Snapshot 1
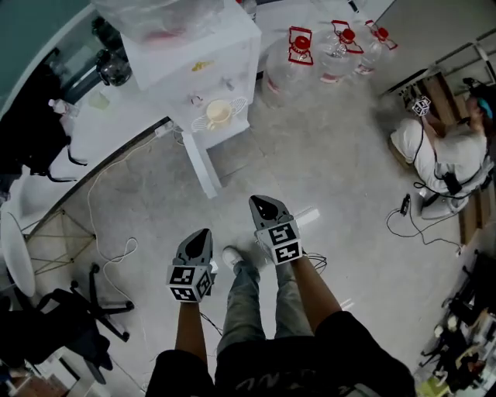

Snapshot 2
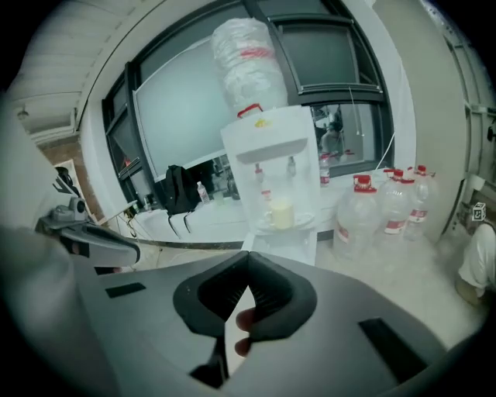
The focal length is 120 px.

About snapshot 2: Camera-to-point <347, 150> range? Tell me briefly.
Roughly 89.0 cm.
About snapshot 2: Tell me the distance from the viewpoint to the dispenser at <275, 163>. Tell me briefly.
Depth: 40.6 cm.
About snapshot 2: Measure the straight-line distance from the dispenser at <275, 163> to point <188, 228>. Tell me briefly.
Around 96.3 cm.
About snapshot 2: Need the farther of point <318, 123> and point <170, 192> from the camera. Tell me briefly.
Point <170, 192>, it's more distant.
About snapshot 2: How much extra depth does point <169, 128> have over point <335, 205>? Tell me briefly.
Roughly 32.4 cm farther from the camera.
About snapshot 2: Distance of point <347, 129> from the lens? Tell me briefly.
Depth: 81.3 cm.
